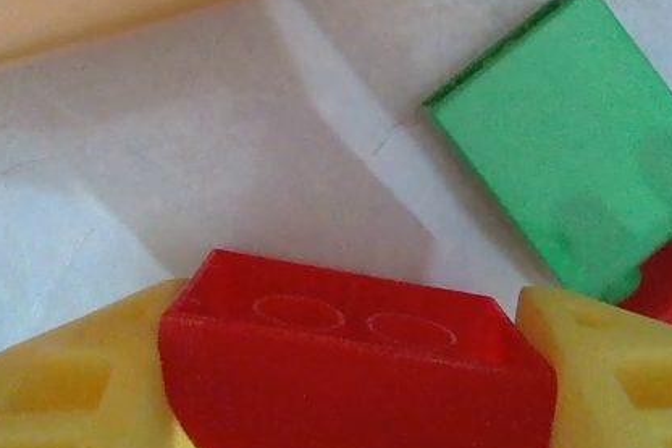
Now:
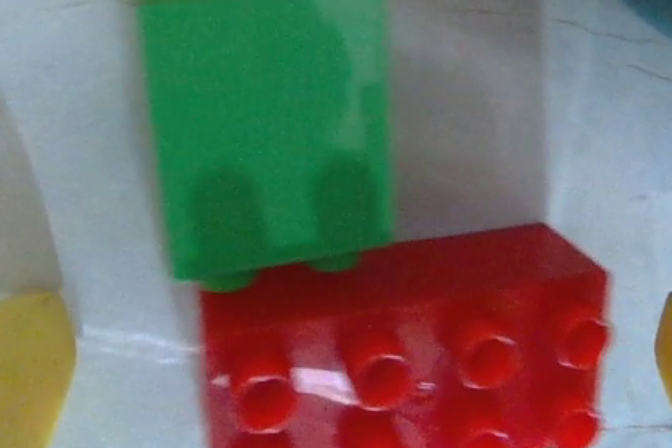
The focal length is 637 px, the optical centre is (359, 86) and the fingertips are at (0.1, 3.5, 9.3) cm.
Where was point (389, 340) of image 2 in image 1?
out of view
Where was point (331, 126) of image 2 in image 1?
[626, 120]
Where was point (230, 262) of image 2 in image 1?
[613, 271]
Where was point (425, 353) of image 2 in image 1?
out of view
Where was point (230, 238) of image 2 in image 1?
[604, 251]
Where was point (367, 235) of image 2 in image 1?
out of view
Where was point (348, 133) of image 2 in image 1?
[640, 118]
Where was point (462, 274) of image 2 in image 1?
out of view
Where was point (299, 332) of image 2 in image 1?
out of view
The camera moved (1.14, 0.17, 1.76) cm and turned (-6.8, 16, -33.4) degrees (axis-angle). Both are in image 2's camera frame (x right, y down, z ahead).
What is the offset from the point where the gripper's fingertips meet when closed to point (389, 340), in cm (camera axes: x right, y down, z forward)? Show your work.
In image 1: out of view, so can't triangulate
Depth by eye: about 8.8 cm
Right of the camera = (x - centre x) * depth / focal length = (389 - 359) * 8.8 / 637 = 0.4 cm
Down from the camera = (y - centre y) * depth / focal length = (340 - 86) * 8.8 / 637 = 3.5 cm
From the fingertips = (right, down, depth) - fingertips = (0.4, 3.5, 8.8) - (0.1, 3.5, 9.3) = (0.3, 0.0, -0.5) cm
Would closing now pinch that exact spot? yes
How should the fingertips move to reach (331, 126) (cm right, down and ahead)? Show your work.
In image 1: (626, 120)
Lens distortion: small
With the camera's turn undone = (626, 120) rotated by (6.8, -16, 33.4) degrees = (405, 131)
Shift in x = 405 - 331 = 74 px
Pixels from centre = 405 - 359 = 46 px
Depth = (focal length * move right - pixels from centre * move ahead) / shift = (637 * 1.14 - 46 * 1.76) / 74 = (726.18 - 80.96) / 74 = 645.22 / 74 = 8.7 cm
Right of the camera = (x - centre x) * depth / focal length = (331 - 359) * 8.7 / 637 = -0.4 cm
Down from the camera = (y - centre y) * depth / focal length = (126 - 86) * 8.7 / 637 = 0.5 cm
From the fingertips = (right, down, depth) - fingertips = (-0.4, 0.5, 8.7) - (0.1, 3.5, 9.3) = (-0.5, -3.0, -0.6) cm
Would closing now pinch that exact spot? no
